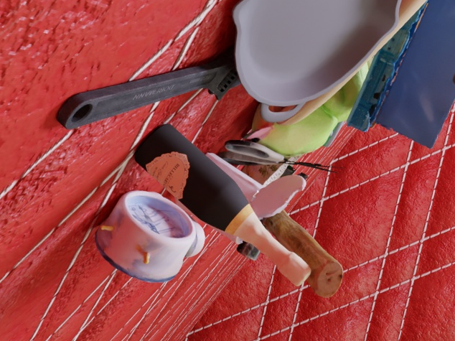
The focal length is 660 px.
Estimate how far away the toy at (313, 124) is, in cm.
88.1
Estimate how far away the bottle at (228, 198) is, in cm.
58.2
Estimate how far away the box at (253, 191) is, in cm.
76.2
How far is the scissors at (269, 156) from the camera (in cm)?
85.7
